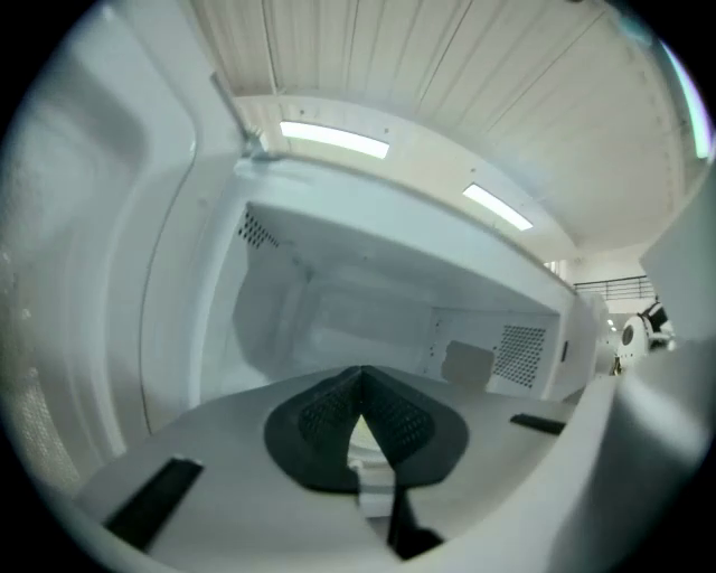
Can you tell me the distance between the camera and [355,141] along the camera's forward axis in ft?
4.408

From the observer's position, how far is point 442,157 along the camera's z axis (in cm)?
158.5

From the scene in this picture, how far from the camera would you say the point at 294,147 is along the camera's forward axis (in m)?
1.892

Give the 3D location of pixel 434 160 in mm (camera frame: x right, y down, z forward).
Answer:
(910, -1501, 1674)

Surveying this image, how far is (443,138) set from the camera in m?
1.197

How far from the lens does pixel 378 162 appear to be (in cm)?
196.1

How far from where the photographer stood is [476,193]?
151.2 cm

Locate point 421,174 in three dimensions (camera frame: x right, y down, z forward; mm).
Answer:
(828, -1483, 1955)

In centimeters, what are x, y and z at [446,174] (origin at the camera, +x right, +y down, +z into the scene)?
(112.9, -142.7, 180.8)

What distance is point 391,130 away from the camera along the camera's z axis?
1.435 m

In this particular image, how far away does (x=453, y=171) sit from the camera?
1.735m

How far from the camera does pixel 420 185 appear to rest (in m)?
2.167
